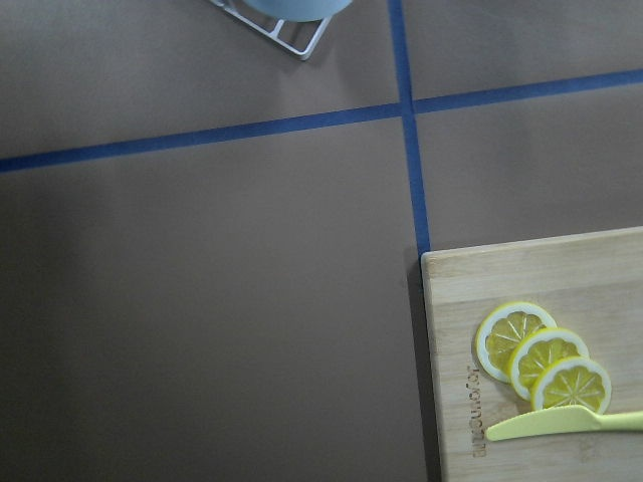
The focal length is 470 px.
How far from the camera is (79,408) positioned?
36.2cm

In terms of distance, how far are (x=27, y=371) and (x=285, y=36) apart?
1.050 ft

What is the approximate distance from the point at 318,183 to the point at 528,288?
0.169 meters

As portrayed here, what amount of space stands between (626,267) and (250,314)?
0.898 ft

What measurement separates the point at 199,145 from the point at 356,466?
0.272 meters

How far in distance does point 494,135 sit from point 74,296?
33.6 cm

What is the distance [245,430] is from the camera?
14.22 inches

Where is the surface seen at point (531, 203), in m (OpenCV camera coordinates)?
(0.154, -0.030, 0.343)

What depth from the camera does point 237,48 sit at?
337mm

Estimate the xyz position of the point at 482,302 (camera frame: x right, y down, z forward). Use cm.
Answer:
(11.5, 4.2, 33.5)

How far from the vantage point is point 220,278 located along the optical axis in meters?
0.352

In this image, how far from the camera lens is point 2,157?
0.347 meters

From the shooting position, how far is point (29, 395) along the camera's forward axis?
1.188 feet

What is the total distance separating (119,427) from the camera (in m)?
0.363

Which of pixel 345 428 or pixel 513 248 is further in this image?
pixel 345 428

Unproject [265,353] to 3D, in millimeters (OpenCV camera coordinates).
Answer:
(-43, 84, 356)

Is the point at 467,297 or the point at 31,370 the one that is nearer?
the point at 467,297

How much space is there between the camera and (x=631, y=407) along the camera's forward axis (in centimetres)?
34.1

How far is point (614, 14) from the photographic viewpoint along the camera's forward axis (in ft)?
1.083

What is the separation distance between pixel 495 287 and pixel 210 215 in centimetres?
21.4
